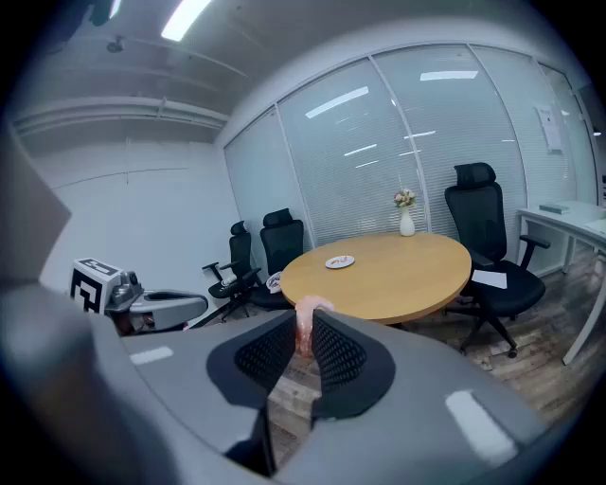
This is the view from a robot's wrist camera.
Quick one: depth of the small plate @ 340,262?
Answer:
roughly 70.8 centimeters
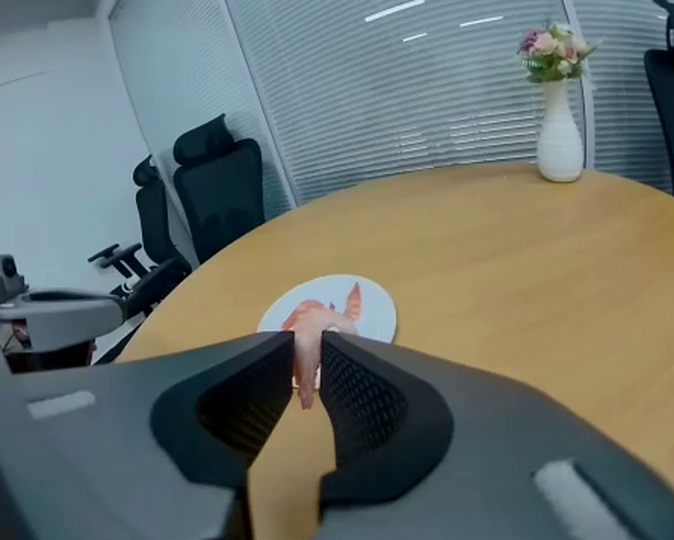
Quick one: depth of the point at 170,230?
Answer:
roughly 135.8 centimeters
